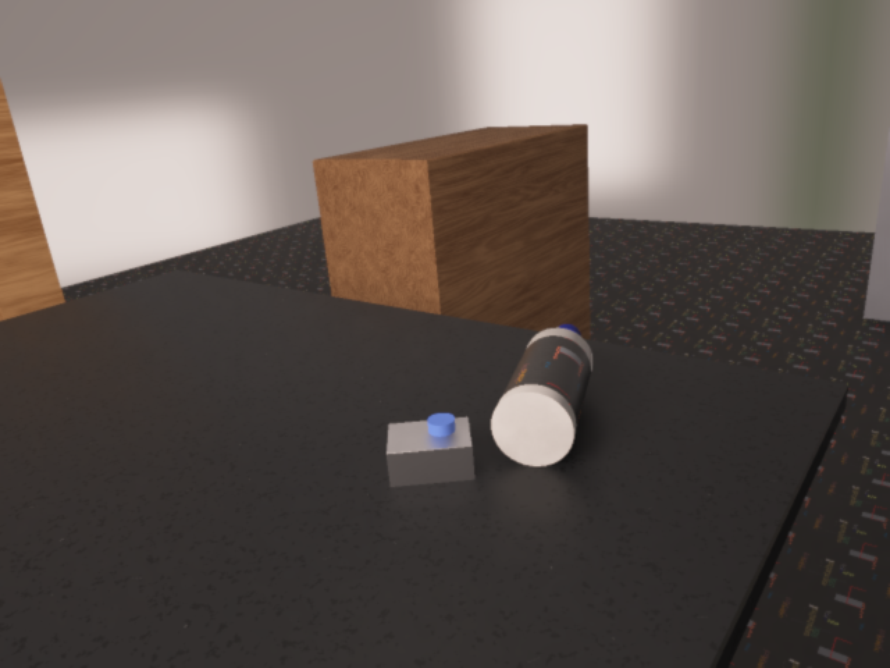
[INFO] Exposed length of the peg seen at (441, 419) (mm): 10
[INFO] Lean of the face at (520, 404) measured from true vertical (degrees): 0
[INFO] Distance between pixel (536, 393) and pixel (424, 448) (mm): 102
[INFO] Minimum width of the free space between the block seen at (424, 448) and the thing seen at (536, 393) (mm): 19
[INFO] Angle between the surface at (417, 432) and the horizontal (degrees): 0
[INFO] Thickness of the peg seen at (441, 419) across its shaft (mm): 24
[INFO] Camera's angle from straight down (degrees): 70
